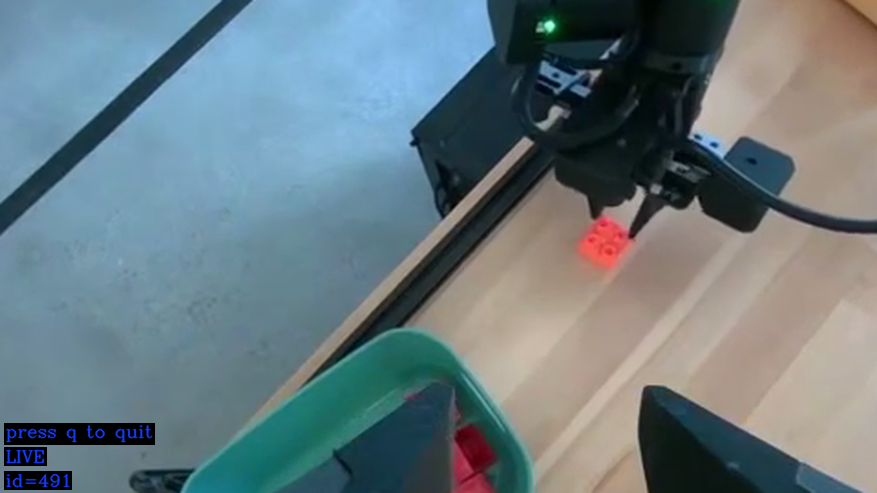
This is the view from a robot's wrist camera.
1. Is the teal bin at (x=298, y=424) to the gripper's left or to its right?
Left.
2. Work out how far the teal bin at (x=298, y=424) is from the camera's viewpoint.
16.1 inches.
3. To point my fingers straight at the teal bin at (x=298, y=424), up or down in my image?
Down.
